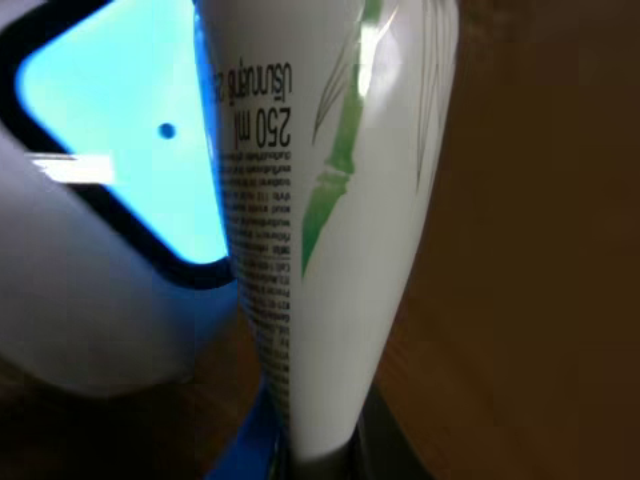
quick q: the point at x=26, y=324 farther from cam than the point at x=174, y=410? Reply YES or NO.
NO.
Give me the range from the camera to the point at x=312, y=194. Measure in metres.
Approx. 0.061 metres.
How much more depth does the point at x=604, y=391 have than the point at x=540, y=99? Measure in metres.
Approx. 0.120 metres.
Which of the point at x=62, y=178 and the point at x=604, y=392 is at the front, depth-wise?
The point at x=62, y=178.
